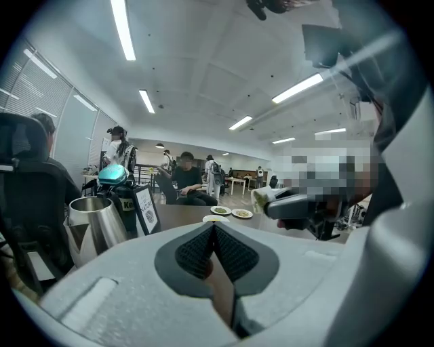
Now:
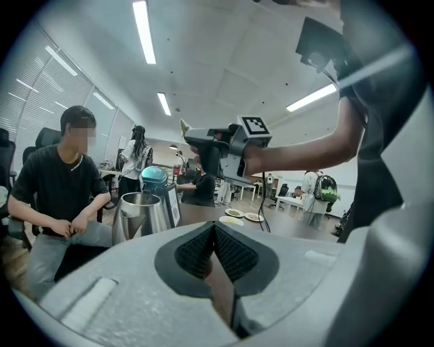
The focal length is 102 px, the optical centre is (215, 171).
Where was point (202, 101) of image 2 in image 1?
[186, 97]
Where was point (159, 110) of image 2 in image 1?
[142, 108]
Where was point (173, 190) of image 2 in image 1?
[145, 190]
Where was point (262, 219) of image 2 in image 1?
[251, 215]
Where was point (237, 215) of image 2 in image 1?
[223, 212]
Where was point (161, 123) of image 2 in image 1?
[145, 122]
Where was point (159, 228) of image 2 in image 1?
[112, 234]
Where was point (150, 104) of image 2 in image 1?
[133, 103]
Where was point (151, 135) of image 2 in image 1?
[136, 135]
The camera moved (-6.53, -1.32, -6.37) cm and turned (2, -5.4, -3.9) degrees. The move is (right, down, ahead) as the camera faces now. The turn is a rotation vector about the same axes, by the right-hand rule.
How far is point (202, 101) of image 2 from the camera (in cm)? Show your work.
Match in image 1: (186, 97)
Lens distortion: too large to triangulate
Depth ≈ 355.1 cm
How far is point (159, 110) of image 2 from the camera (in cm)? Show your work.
Match in image 1: (142, 108)
Lens distortion: too large to triangulate
Depth ≈ 399.2 cm
